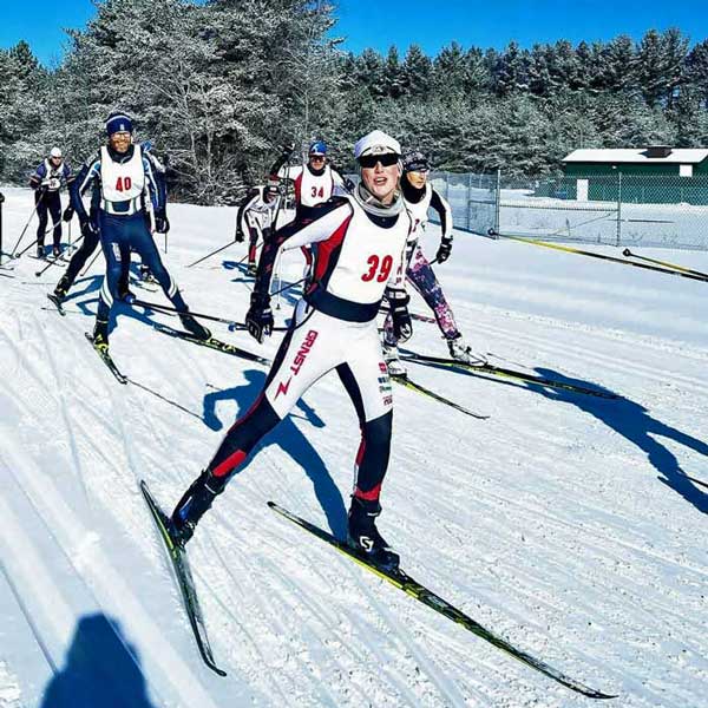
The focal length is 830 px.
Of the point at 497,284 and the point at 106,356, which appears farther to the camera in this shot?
the point at 497,284

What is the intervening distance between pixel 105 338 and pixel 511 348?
4.64 m

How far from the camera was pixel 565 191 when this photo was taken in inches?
1596

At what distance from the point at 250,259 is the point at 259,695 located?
11669 millimetres

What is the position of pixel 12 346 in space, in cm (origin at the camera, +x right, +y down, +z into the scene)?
(-353, -8, 856)

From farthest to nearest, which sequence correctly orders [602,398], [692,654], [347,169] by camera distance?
[347,169]
[602,398]
[692,654]

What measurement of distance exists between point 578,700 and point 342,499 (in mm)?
2182

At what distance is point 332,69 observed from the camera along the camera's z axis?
40.8 m

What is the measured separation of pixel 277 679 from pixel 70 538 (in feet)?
5.48

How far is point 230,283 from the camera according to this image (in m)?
13.8

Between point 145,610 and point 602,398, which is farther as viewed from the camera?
point 602,398

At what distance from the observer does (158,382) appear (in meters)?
7.68

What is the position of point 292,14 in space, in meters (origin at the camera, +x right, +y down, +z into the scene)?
(-2.93, -16.06, 39.22)

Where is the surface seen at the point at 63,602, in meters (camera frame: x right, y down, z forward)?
(-1.35, 1.15, 3.83)

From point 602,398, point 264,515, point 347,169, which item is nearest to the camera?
point 264,515

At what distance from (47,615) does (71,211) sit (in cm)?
836

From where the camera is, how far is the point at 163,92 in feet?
125

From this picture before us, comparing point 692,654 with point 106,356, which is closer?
point 692,654

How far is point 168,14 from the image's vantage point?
124ft

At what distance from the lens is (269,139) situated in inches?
1630

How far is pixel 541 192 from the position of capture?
128ft

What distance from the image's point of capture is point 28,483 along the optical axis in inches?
204

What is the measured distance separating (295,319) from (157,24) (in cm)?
3809
